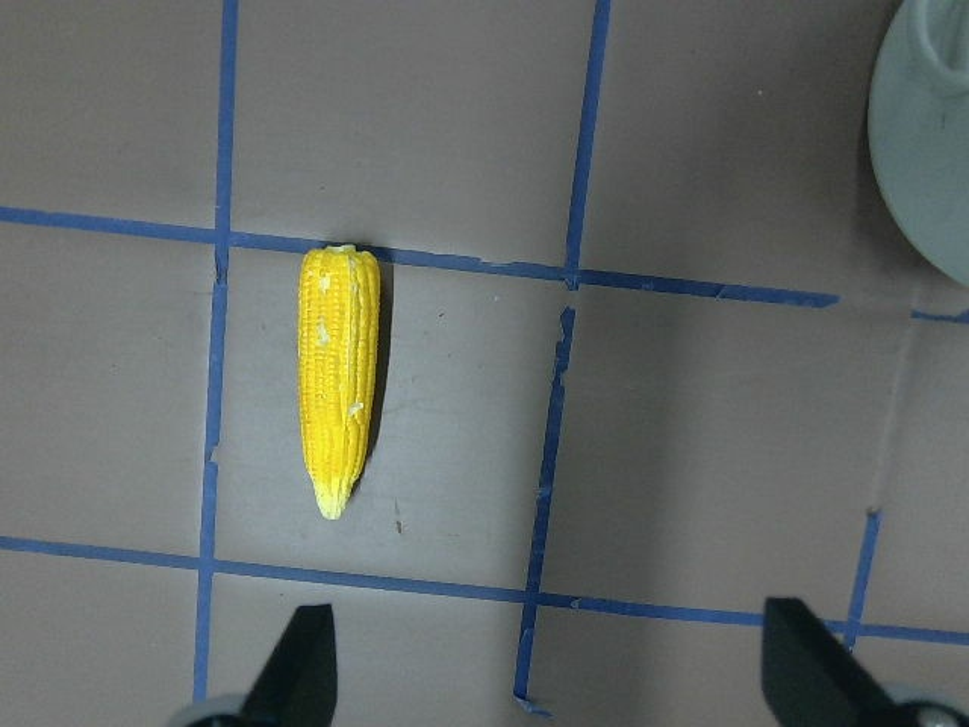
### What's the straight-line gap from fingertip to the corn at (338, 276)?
32.1 cm

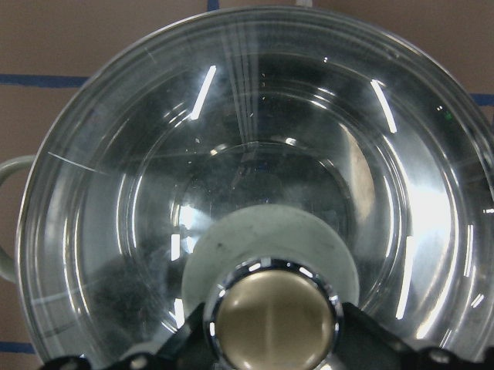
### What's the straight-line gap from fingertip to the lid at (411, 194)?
11.9 cm

